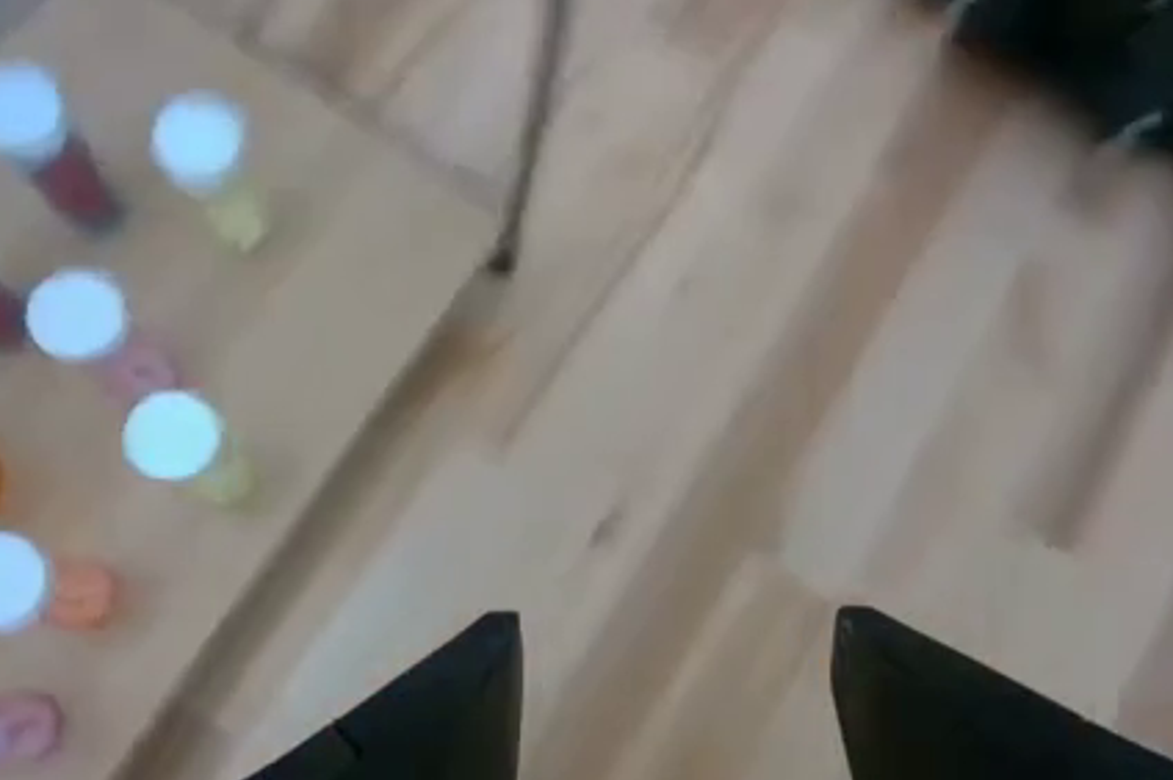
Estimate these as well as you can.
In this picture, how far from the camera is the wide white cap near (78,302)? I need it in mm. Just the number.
258
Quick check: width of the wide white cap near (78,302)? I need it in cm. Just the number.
2.7
